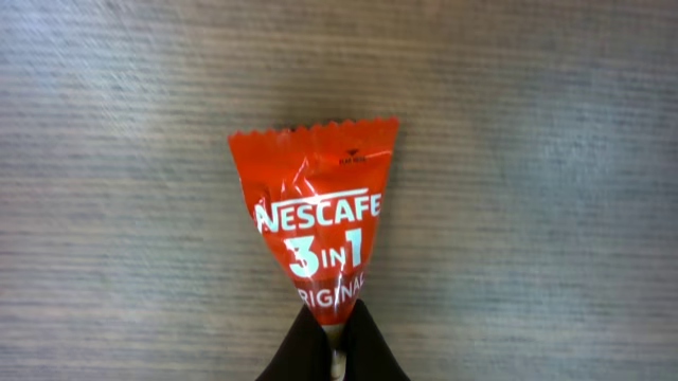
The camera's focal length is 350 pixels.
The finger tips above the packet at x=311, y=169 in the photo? no
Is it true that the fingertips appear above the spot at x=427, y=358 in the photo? yes
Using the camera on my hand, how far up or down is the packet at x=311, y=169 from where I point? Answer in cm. 4 centimetres up
